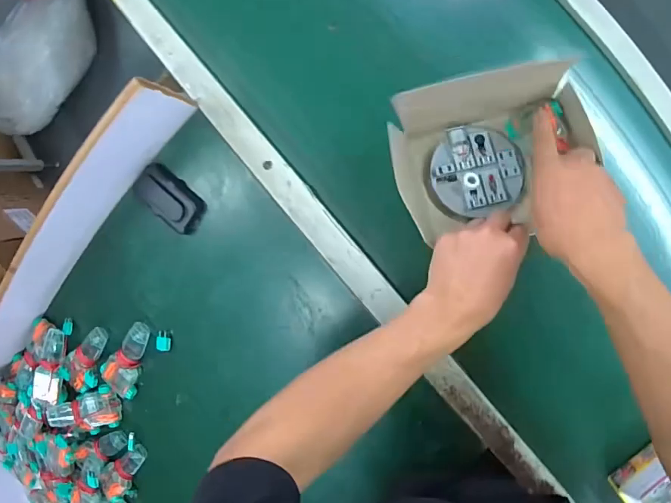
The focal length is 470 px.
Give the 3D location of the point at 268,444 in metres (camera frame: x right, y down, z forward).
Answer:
(-0.058, 0.152, 0.348)

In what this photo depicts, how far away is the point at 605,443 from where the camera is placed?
1.667 feet

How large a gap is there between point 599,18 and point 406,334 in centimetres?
46.6

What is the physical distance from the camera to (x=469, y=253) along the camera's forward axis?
15.98 inches

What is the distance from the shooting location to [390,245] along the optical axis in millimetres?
546

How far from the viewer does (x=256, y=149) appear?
560 millimetres

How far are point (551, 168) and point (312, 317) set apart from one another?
329 mm

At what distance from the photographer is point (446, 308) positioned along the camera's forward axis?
0.400m

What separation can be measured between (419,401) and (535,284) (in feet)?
0.692

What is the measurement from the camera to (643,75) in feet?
1.513

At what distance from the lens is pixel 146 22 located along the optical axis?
0.574 m

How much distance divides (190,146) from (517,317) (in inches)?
18.36

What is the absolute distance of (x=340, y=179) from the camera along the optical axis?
54.7cm

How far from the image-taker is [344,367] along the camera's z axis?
379mm

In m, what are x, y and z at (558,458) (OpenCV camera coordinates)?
(0.300, 0.282, 0.535)

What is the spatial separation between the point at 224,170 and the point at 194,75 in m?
0.142

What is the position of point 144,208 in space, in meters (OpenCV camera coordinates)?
(-0.260, -0.063, 0.592)
